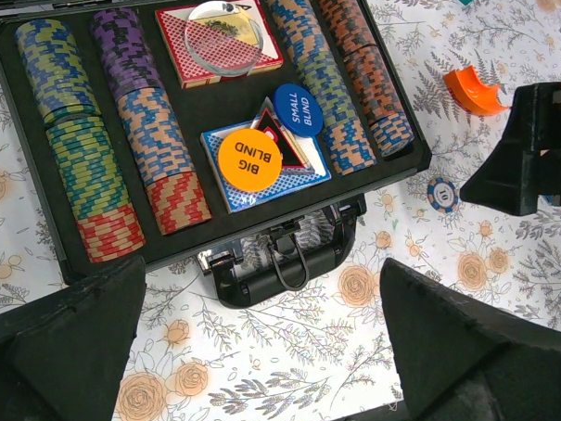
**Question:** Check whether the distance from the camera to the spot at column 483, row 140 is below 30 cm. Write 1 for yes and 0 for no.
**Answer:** 0

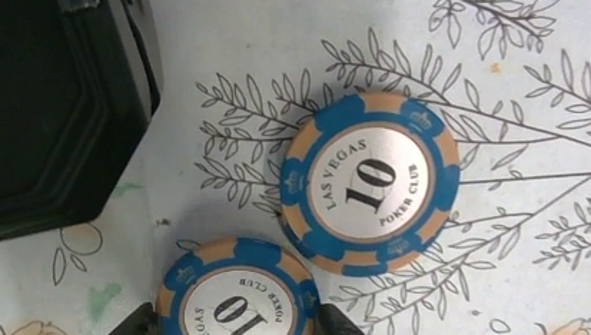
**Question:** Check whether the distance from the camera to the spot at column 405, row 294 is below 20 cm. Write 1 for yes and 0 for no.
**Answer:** 1

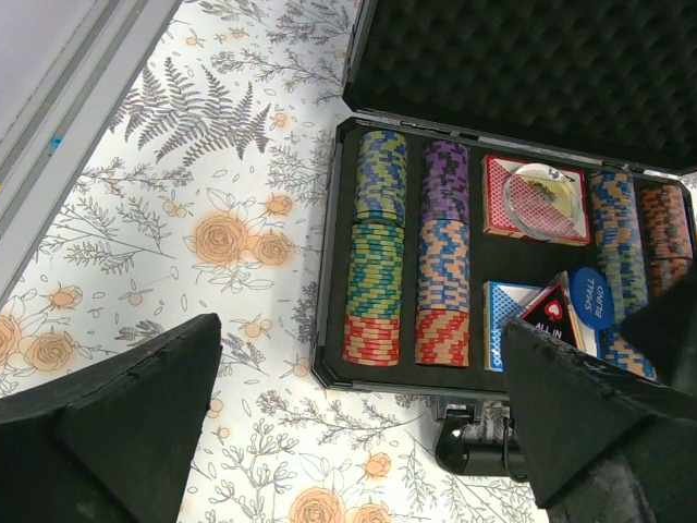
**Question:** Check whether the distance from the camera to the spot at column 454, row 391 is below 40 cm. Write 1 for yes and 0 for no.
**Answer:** 1

